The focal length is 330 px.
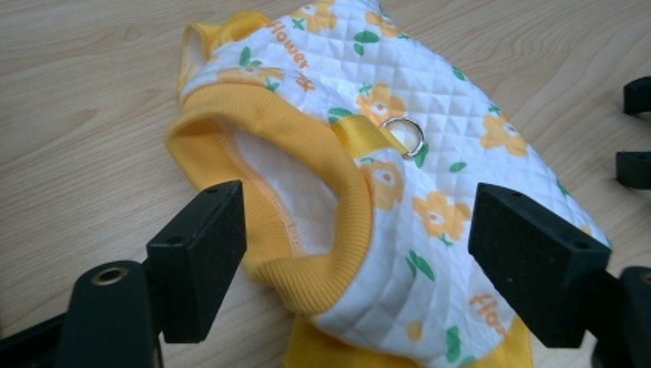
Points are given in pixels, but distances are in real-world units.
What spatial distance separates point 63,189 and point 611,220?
0.955 ft

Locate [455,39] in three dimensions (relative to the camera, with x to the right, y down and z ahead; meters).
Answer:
(0.099, -0.111, 0.253)

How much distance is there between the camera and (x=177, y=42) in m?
0.223

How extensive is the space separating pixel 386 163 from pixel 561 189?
0.092 meters

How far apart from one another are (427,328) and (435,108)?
0.115m

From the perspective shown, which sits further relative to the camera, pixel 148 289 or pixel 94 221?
pixel 94 221

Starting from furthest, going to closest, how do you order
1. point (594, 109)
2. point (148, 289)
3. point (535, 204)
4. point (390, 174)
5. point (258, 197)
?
point (594, 109) > point (258, 197) > point (390, 174) > point (535, 204) > point (148, 289)

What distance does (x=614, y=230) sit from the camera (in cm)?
18.1

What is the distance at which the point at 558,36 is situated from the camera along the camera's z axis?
267mm

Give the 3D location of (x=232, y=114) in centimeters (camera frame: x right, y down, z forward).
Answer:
(-4.0, -3.1, 14.5)

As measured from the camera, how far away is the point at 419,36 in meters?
0.250

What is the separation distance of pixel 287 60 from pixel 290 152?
65mm

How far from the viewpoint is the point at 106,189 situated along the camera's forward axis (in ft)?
0.545

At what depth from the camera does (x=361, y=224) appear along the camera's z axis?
11.9cm

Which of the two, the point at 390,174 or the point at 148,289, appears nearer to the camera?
the point at 148,289

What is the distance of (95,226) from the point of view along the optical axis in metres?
0.156

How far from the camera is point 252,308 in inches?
5.70

